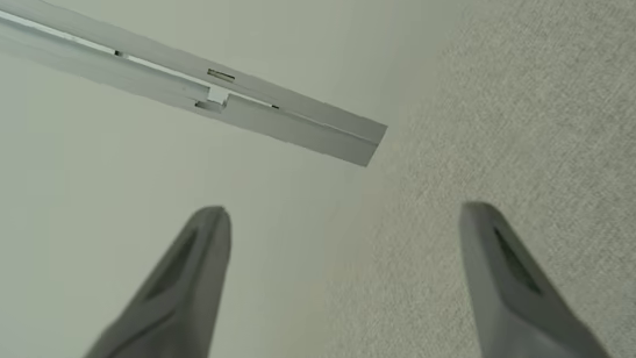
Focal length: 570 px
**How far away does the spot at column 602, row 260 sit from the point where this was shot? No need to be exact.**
20 cm

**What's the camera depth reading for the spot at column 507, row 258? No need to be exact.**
10 cm

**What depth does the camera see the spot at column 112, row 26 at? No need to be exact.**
69 cm

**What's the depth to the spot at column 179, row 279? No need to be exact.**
9 cm

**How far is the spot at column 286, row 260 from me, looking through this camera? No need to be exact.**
91 cm

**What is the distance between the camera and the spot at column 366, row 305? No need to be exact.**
37 cm

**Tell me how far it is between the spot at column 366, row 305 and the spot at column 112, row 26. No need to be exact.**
51 cm

